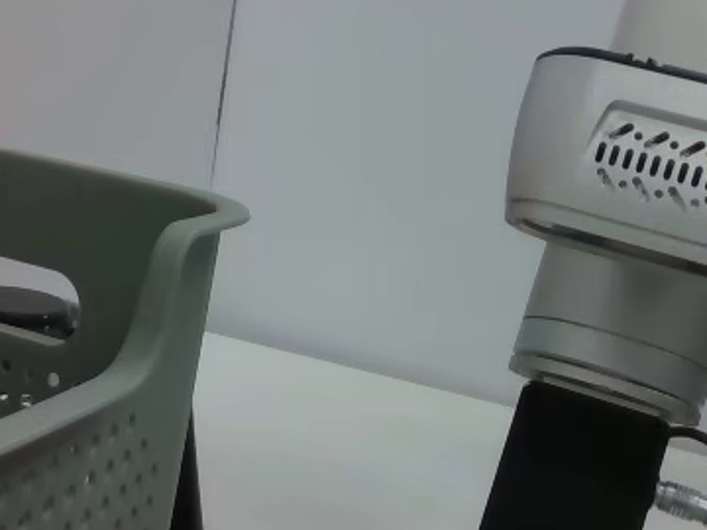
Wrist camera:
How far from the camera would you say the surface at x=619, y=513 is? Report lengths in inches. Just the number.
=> 13.0
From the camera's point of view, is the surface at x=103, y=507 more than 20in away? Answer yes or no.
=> No.
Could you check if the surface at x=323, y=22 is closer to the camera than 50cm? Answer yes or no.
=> No.
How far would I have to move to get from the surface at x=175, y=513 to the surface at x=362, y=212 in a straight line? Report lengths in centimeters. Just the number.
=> 45.9
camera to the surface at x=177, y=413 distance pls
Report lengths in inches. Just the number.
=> 13.6
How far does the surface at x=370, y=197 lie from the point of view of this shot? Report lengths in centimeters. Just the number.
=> 90.2
